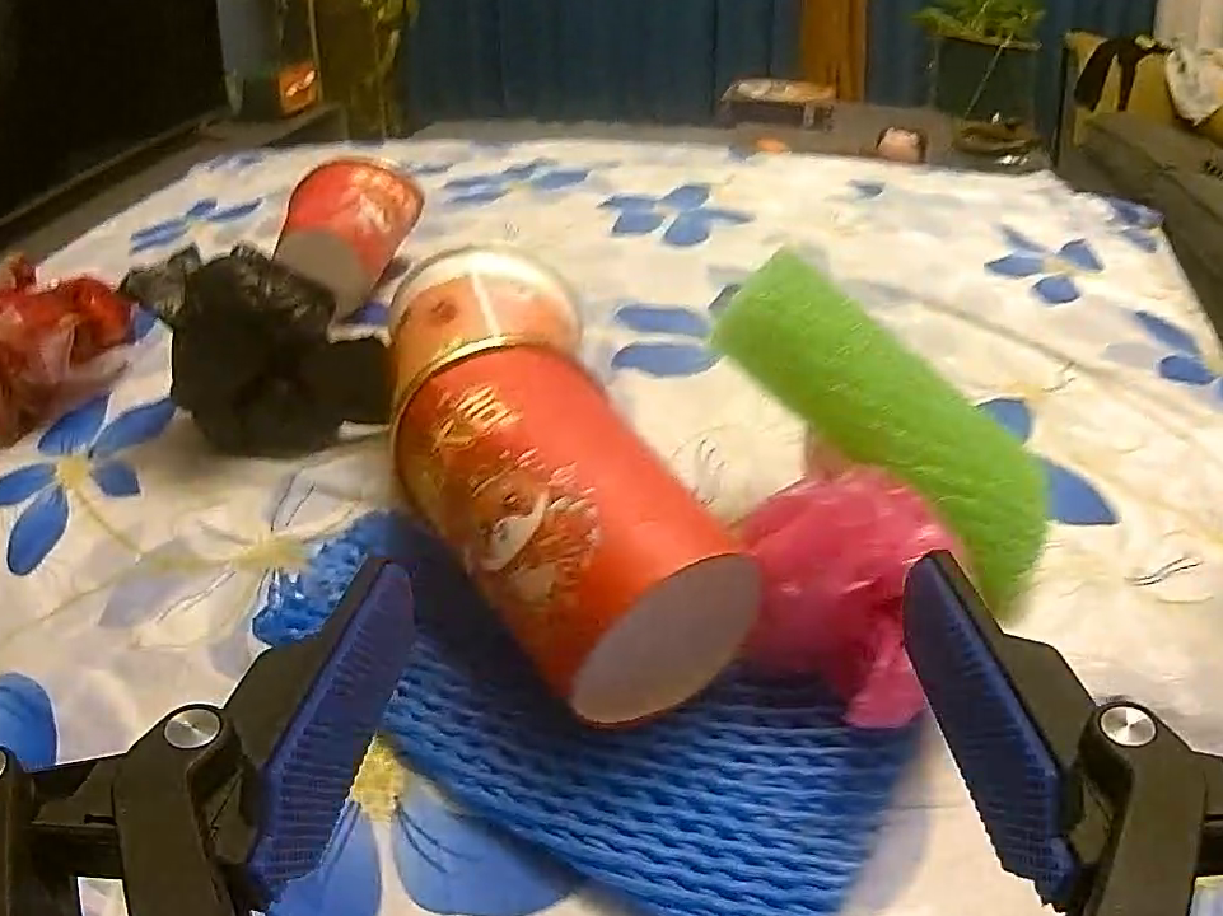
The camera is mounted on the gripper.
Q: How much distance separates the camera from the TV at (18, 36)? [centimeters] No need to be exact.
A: 107 centimeters from the camera.
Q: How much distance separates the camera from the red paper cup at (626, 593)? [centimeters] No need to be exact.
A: 14 centimeters from the camera.
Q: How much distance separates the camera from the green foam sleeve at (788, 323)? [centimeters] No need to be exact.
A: 20 centimeters from the camera.
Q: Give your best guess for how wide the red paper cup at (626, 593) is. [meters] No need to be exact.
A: I'd estimate 0.05 meters.
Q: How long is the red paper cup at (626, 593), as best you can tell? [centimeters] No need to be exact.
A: Looks like 10 centimeters.
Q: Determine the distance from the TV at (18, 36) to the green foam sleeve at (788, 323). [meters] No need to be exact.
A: About 1.69 meters, straight-line.
